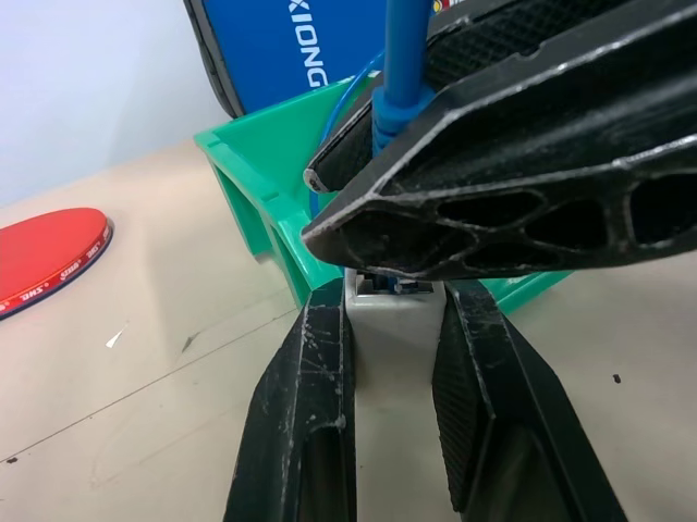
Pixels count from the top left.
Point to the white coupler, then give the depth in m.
(390, 310), 0.073 meters
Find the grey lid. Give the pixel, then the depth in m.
I can't find the grey lid in this picture.
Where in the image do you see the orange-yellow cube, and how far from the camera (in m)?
I'd need a view that shows the orange-yellow cube, and this one doesn't.
